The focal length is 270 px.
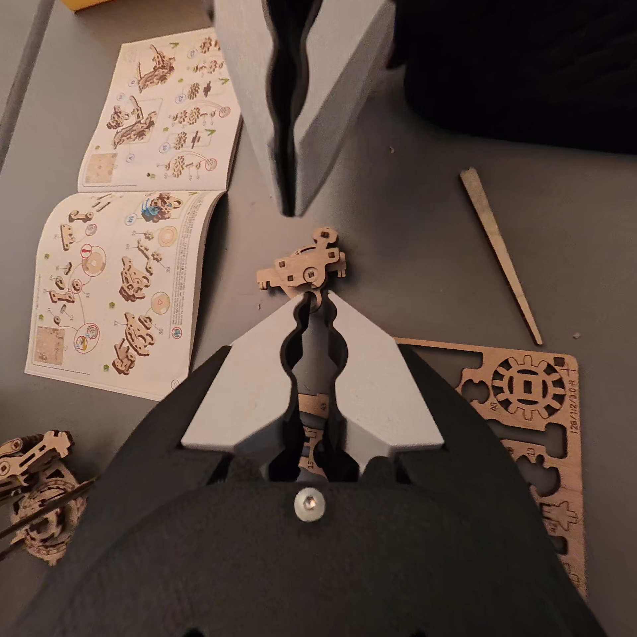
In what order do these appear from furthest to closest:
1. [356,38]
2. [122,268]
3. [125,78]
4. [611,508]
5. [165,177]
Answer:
1. [125,78]
2. [165,177]
3. [122,268]
4. [611,508]
5. [356,38]

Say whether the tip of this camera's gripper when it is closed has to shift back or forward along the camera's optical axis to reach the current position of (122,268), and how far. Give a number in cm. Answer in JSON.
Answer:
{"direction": "forward", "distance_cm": 3.2}

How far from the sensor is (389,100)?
17.9 cm

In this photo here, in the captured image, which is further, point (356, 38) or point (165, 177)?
point (165, 177)

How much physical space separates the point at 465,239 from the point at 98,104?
33.3cm

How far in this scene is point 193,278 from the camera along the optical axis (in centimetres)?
17.1

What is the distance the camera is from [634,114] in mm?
129

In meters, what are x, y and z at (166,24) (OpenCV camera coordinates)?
(-0.138, -0.267, 0.243)

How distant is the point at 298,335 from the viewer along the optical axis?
0.104 m

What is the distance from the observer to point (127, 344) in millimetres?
183

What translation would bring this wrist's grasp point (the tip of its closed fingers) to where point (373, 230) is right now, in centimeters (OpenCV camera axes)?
(3.4, -4.0, 1.2)

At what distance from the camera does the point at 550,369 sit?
0.130 metres

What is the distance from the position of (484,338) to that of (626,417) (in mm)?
66

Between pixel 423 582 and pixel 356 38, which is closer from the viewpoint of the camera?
pixel 423 582

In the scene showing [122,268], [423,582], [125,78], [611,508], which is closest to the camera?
[423,582]

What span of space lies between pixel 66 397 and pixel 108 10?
1.222 ft

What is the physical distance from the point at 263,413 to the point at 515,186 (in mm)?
180

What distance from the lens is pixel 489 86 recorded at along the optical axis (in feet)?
0.478

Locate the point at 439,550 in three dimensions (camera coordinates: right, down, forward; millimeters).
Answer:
(20, 39, 44)

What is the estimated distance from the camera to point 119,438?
0.575ft

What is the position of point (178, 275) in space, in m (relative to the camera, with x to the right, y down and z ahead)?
(-0.091, -0.028, 0.174)

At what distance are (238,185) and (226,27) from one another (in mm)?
109

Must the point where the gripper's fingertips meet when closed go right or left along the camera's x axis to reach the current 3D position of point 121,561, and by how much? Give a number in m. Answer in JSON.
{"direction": "left", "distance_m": 0.031}

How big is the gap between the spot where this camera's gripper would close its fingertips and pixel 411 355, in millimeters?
75

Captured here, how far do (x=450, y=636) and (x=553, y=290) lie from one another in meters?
0.155

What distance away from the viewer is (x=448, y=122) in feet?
0.532

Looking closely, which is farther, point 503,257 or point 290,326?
point 503,257
